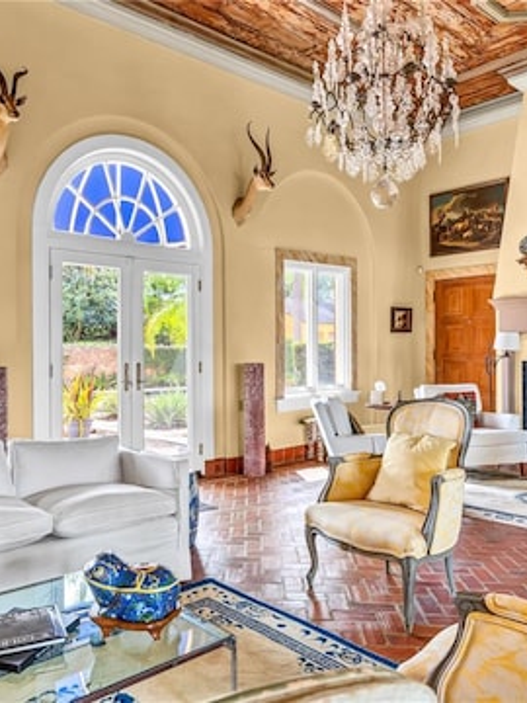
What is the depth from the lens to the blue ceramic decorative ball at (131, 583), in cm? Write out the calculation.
Edges: (84, 578), (179, 601)
Actual size parallel to the image plane: about 33.3 cm
Apparent size = sqrt((179 - 84)^2 + (601 - 578)^2) = 98 px
Focal length: about 600 px
Depth = focal length * actual size / apparent size = 600 * 33.3 / 98 = 203.9 cm
